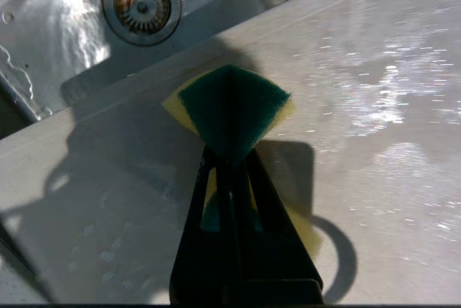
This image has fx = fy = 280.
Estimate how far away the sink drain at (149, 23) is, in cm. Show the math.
Actual size ≈ 10.9 cm
Edges: (108, 23), (178, 23)
Apparent size = 178 - 108 = 70 px
Depth = focal length * actual size / apparent size = 280 * 10.9 / 70 = 43.6 cm
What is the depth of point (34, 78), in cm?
42.0
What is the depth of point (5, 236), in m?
0.247
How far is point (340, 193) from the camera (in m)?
0.137
